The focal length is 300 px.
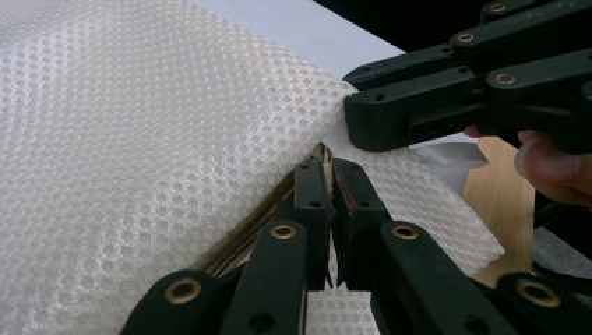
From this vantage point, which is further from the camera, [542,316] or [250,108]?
[250,108]

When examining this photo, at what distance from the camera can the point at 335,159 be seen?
107mm

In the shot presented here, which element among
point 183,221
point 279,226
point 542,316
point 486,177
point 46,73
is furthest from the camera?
point 486,177

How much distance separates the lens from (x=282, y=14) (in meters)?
0.280

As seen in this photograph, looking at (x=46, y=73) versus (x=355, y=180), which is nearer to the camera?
(x=355, y=180)

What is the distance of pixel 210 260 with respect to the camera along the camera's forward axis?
0.344 ft

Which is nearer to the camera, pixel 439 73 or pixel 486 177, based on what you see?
pixel 439 73

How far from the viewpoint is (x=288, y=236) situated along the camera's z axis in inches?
2.71

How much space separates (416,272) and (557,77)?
3.21 inches

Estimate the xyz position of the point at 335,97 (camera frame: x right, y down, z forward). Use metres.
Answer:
(0.015, -0.028, 0.119)

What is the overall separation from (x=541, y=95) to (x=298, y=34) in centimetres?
21.1

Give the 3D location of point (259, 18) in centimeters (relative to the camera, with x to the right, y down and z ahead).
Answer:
(-3.2, -13.0, 26.2)

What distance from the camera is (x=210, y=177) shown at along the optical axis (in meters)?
0.103

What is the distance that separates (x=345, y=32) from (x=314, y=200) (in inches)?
10.39

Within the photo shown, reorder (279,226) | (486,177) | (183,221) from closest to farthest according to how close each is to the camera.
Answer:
(279,226)
(183,221)
(486,177)

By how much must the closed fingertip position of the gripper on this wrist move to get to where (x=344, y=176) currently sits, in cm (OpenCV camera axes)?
(0.5, -0.5, -2.1)

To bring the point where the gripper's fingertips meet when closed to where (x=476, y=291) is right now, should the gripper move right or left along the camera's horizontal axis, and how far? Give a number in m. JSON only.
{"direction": "right", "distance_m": 0.021}

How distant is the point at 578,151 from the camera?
0.098 metres

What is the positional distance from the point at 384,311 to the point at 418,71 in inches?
3.70

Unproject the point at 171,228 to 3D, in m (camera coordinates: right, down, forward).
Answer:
(-0.041, 0.020, 0.098)

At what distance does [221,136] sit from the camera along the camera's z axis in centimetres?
11.4

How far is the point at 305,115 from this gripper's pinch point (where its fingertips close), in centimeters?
3.0

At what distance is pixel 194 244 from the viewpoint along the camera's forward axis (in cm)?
10.0

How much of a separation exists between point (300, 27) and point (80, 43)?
174 millimetres

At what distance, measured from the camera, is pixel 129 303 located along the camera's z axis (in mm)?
93

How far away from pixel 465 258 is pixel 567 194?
5.1cm

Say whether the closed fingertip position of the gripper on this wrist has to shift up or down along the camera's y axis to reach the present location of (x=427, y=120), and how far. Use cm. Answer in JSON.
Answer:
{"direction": "up", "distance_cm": 2.4}
